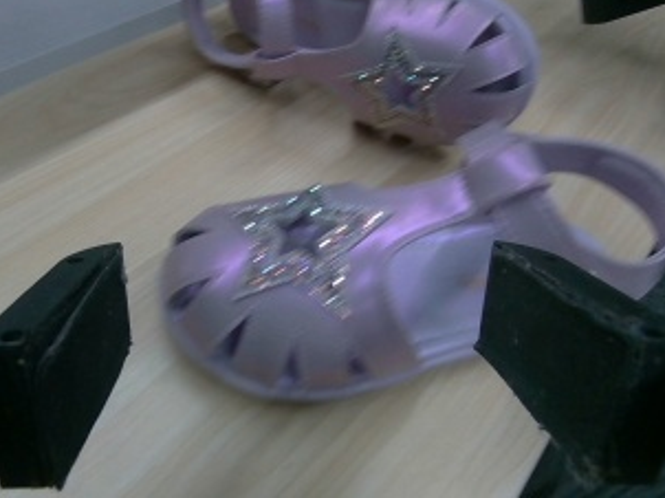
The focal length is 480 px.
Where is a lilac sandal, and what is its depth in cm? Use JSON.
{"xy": [419, 47], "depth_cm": 19.4}
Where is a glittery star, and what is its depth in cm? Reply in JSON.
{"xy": [304, 230], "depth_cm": 14.9}
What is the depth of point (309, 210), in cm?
15.1
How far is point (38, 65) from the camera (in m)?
0.256
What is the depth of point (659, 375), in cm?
6.3
